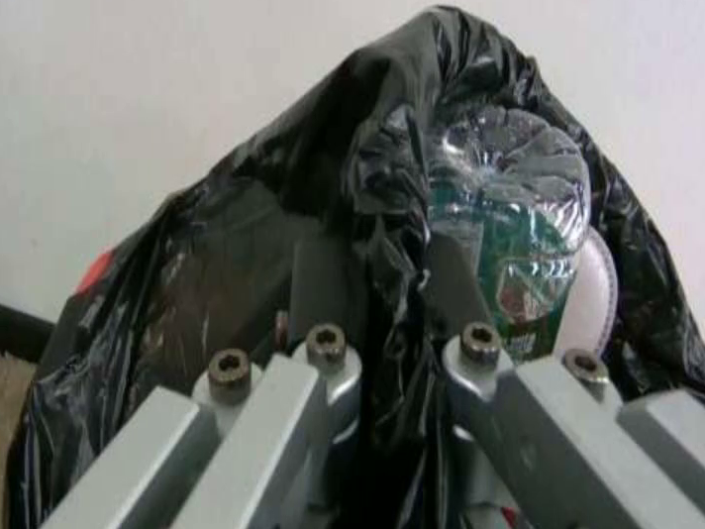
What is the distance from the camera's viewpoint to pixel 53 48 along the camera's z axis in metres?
0.35

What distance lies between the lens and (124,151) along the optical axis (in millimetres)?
407

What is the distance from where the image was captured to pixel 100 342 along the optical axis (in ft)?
0.43

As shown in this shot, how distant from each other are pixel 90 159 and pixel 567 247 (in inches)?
15.58

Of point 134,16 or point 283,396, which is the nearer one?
point 283,396

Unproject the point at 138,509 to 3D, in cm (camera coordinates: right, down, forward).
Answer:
(-3.1, 2.6, 6.9)

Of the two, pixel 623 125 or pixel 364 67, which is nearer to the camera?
pixel 364 67

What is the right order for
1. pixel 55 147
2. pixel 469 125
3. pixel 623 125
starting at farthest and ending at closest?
1. pixel 623 125
2. pixel 55 147
3. pixel 469 125

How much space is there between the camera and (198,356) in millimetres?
130

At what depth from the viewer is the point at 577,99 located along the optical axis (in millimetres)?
476

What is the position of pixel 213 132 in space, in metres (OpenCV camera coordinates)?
(-0.123, -0.087, 0.415)

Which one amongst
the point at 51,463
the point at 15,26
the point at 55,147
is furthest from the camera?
the point at 55,147

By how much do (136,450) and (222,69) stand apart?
13.70 inches

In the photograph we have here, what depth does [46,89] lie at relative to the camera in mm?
363

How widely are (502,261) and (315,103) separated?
66mm

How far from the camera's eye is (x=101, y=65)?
36.2cm

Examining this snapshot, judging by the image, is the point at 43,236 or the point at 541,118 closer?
the point at 541,118

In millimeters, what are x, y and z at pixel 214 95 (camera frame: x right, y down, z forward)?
(-117, -107, 395)

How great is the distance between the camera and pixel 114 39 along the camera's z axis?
0.35 m

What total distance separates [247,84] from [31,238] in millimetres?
242

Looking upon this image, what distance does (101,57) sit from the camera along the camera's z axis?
0.36m

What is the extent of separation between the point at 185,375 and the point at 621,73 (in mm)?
481

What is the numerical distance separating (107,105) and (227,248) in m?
0.31
